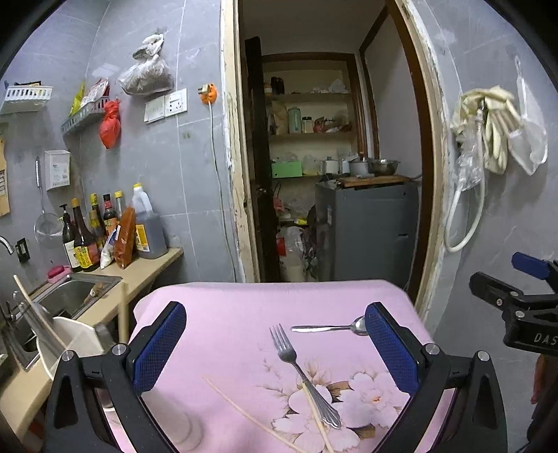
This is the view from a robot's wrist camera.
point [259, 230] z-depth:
79cm
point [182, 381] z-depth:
22cm
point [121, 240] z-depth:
56cm
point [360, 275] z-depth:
110cm
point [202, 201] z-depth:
65cm
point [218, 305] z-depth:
36cm
